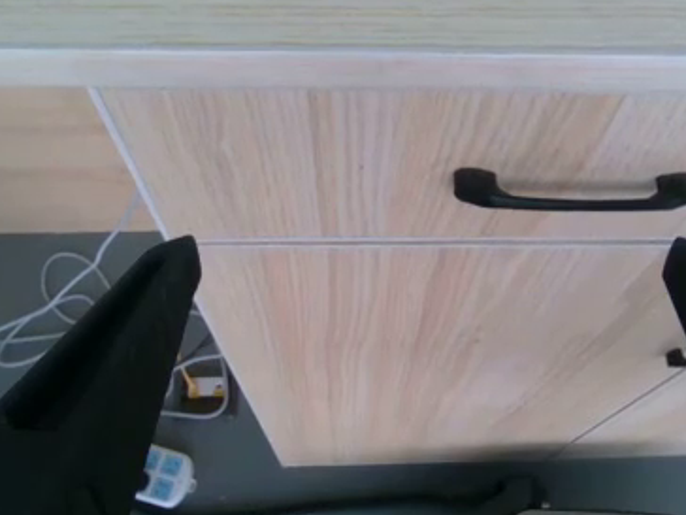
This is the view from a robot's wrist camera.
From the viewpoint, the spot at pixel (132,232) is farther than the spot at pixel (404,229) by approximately 767 millimeters.
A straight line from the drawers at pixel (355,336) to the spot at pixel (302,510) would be 547 millimeters long.
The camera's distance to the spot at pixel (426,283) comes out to 395 millimeters.
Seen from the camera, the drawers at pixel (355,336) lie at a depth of 472 millimeters.
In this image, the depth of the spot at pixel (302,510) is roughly 916 millimeters.
